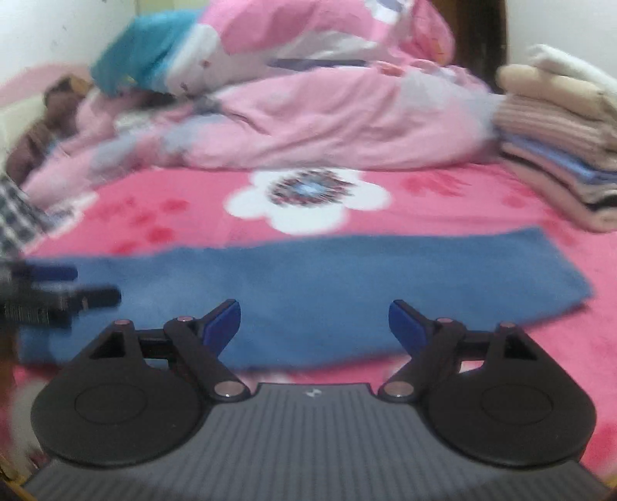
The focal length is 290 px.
### How far away from the viewer does point [496, 240] sit? Reply in plain English.
I'd estimate 28.5 cm.

### Along the viewing direction, how far away is point [481, 168]? Reply in plain English.
Around 47.4 cm.

### Find the distance between point [106, 110] and the camera. Reply in plain English.
Looks like 68.8 cm.

### which is deeper point [375, 179] or point [421, 290]
Reply in plain English.
Point [375, 179], by depth.

### Distance of point [375, 179] relative to point [421, 290]? Reply in plain English.
Approximately 27.0 cm.

### Compared with point [469, 110], is point [189, 299] closer to the camera?
Yes

### I need the actual distance from point [189, 299] to point [481, 168], not the on-screen one. Reply in plain English.
Around 52.6 cm.

